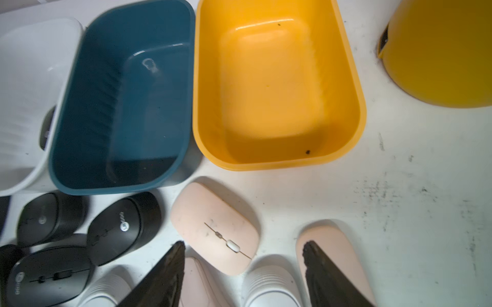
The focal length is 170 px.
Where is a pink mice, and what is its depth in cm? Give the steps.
Pixel: (215, 226)
Endpoints: (176, 199), (251, 260)
Span in pixels = √((251 − 176)² + (260 − 199)²) = 97 px
Real span ≈ 10.6 cm
Depth = focal length × real span ÷ span in pixels = 170 × 10.6 ÷ 97 = 18.6 cm
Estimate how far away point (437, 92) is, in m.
0.19
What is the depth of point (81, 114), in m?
0.22
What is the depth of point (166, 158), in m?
0.23
